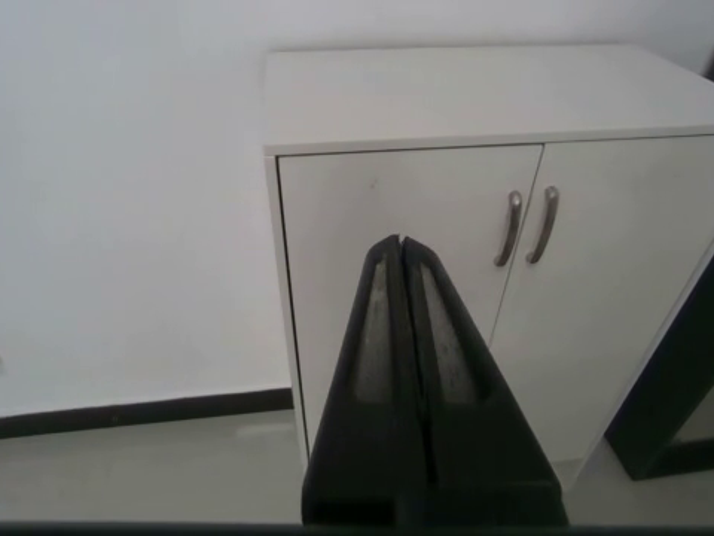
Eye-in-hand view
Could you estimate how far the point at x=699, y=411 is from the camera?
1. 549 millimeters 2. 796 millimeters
2
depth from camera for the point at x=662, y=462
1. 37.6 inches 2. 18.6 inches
1
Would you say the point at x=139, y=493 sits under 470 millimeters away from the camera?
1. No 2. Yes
1
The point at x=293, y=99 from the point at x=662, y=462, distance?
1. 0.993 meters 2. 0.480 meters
1
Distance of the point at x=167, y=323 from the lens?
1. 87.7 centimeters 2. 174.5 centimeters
1
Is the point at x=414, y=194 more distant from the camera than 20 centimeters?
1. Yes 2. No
1
